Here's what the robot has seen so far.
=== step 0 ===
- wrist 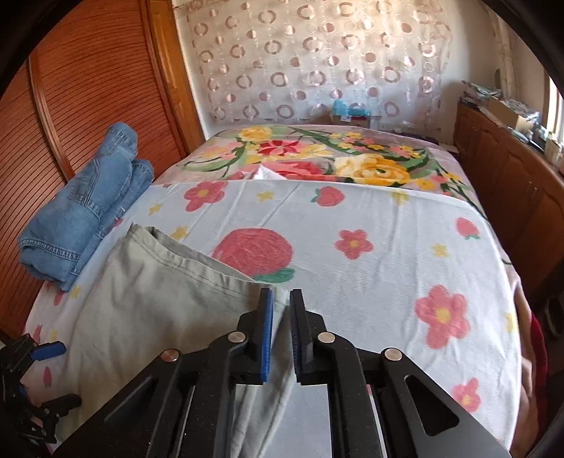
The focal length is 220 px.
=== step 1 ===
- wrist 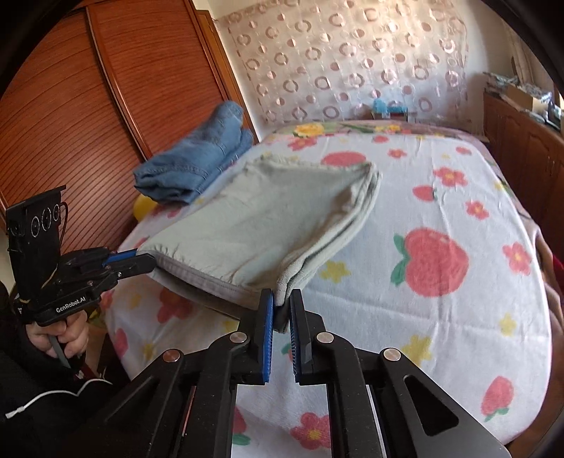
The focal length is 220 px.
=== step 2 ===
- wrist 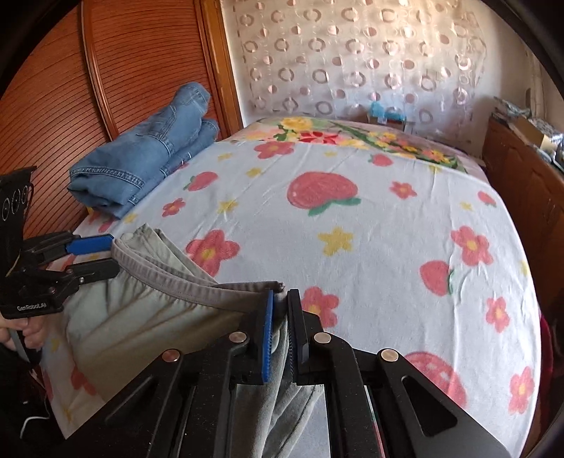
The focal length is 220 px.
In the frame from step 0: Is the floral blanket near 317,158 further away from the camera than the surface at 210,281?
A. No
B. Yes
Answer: B
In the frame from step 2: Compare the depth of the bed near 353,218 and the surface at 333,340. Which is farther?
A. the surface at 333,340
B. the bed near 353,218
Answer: B
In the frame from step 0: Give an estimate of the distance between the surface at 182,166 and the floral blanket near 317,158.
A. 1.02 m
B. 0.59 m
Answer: B
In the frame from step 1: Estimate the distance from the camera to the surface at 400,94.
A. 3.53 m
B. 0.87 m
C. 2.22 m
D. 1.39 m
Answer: D
